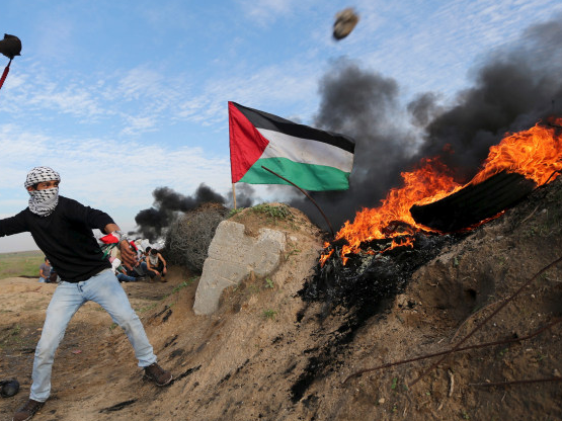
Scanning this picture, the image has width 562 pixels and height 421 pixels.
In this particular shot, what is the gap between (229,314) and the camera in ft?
20.6

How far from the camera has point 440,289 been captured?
414 centimetres

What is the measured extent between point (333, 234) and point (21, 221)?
14.2 feet

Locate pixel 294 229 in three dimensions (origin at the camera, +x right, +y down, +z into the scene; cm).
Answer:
(21, 32, 710)

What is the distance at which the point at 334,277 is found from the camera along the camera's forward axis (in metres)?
5.35

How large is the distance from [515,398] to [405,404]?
0.72m

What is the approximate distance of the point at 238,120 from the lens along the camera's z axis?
8.00 metres

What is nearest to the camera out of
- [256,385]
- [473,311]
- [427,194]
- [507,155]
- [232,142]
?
[473,311]

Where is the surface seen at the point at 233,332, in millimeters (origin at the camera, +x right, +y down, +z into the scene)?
(-647, 1623, 5411)

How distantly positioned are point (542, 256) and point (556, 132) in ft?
9.20

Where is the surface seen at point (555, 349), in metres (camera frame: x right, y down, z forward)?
(1.67, 0.85, 2.66)

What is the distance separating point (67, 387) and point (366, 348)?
13.6 ft

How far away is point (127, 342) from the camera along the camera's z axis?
7450mm

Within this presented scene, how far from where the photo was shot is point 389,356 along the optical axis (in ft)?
11.8

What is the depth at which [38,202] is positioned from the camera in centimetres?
444

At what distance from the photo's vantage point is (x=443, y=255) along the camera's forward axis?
14.3 ft

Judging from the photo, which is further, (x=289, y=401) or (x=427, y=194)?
(x=427, y=194)

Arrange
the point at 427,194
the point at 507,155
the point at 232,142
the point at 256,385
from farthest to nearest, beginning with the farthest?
the point at 232,142
the point at 427,194
the point at 507,155
the point at 256,385

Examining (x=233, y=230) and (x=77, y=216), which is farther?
(x=233, y=230)

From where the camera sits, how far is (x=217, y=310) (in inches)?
271

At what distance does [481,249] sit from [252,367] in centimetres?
270

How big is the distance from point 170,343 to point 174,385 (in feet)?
6.09

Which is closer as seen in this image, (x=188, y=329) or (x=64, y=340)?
(x=188, y=329)
